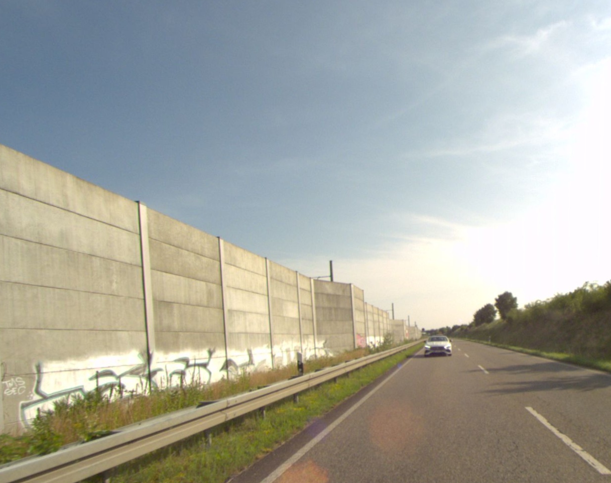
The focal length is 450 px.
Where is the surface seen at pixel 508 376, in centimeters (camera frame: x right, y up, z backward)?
(722, -468, -1468)

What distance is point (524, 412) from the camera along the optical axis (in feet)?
26.1

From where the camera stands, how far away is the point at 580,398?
8911mm

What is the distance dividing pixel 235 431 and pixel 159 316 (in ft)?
30.8

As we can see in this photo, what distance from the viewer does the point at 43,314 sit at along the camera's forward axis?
12632 millimetres

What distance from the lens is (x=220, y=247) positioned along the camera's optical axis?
69.7ft

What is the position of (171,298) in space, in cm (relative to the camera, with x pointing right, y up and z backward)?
(-430, -208, -1738)

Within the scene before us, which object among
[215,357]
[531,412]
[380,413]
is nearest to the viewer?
[531,412]

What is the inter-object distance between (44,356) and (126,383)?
9.02ft

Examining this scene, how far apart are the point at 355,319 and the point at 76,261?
25292 mm

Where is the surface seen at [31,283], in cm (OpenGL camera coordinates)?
(-589, -113, -1257)

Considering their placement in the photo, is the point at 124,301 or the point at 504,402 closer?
the point at 504,402

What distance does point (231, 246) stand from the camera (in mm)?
22368

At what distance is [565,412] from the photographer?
24.6 ft

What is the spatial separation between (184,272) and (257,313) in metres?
6.15

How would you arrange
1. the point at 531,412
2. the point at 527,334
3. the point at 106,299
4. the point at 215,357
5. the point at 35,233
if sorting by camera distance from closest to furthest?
the point at 531,412
the point at 35,233
the point at 106,299
the point at 215,357
the point at 527,334

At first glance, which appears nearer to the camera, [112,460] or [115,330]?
[112,460]

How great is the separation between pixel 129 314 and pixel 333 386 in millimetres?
6297

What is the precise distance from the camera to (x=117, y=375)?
14312 mm

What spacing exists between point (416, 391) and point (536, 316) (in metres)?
40.0

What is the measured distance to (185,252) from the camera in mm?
18788

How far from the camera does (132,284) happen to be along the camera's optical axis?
51.7 feet

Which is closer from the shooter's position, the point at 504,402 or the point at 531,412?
the point at 531,412
